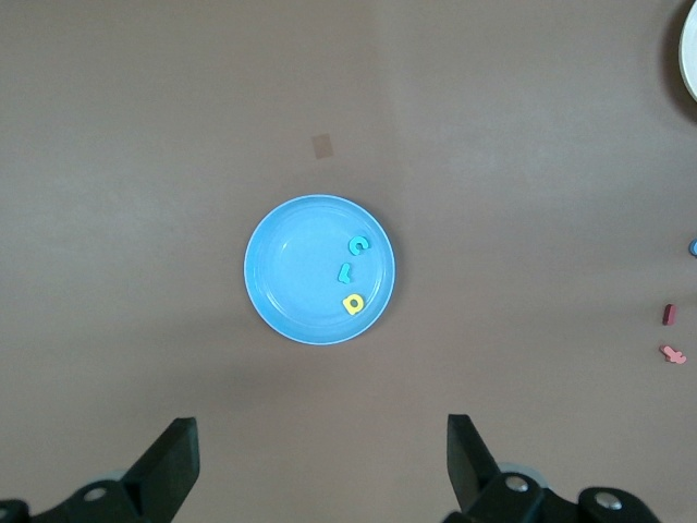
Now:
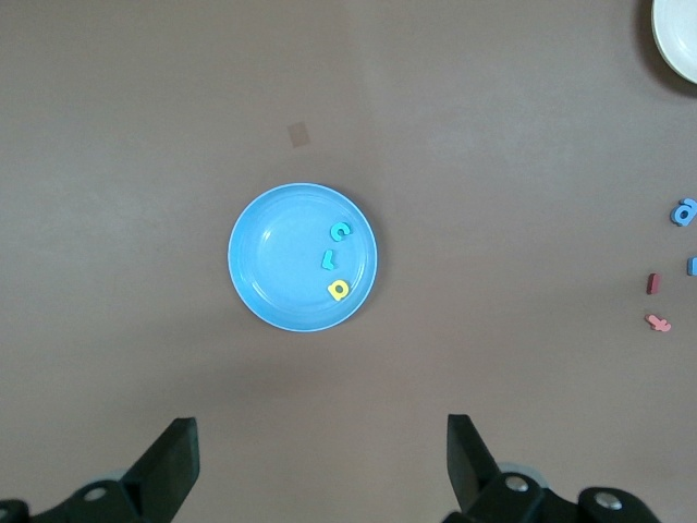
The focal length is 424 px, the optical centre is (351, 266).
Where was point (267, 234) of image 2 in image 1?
[284, 244]
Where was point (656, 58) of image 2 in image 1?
[680, 90]
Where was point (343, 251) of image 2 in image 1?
[360, 265]
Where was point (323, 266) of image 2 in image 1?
[340, 279]
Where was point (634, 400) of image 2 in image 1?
[646, 431]
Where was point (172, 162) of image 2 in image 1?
[194, 167]
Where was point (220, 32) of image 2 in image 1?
[251, 40]
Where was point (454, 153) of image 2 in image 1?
[477, 173]
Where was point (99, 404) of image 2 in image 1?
[102, 407]
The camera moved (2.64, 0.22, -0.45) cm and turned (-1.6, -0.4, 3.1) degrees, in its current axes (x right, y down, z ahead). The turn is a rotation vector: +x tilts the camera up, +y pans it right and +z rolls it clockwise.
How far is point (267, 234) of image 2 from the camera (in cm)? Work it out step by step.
Same point in image 1: (284, 244)
Lens distortion: small
Corrected for the turn = (284, 244) rotated by (1.6, 0.4, -3.1) degrees = (286, 236)
Parallax in x = 286 - 267 = 19 px
Pixels from centre = 286 - 351 = -65 px
Depth = (focal length · move right - pixels from centre · move ahead) / parallax = (424 · 2.64 - (-65) · (-0.45)) / 19 = (1119.36 - 29.25) / 19 = 1090.11 / 19 = 57.4 cm
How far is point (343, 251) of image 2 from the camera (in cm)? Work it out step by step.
Same point in image 1: (360, 265)
Lens distortion: small
Corrected for the turn = (360, 265) rotated by (1.6, 0.4, -3.1) degrees = (363, 253)
Parallax in x = 363 - 343 = 20 px
Pixels from centre = 363 - 351 = 12 px
Depth = (focal length · move right - pixels from centre · move ahead) / parallax = (424 · 2.64 - 12 · (-0.45)) / 20 = (1119.36 - (-5.4)) / 20 = 1124.76 / 20 = 56.2 cm
